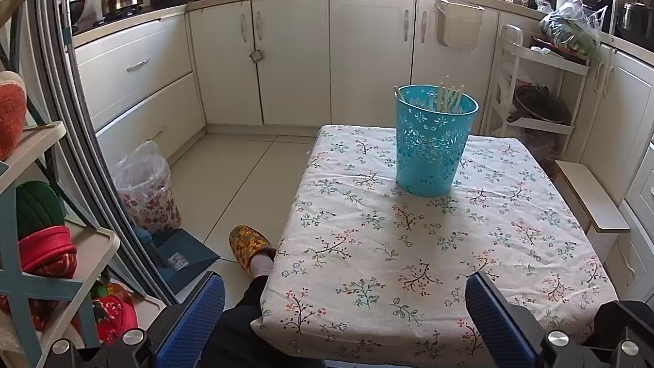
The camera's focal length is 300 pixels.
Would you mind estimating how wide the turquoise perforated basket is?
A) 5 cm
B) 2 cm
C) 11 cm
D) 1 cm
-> C)
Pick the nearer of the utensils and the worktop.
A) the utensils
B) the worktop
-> B)
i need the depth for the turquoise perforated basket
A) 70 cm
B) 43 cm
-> B)
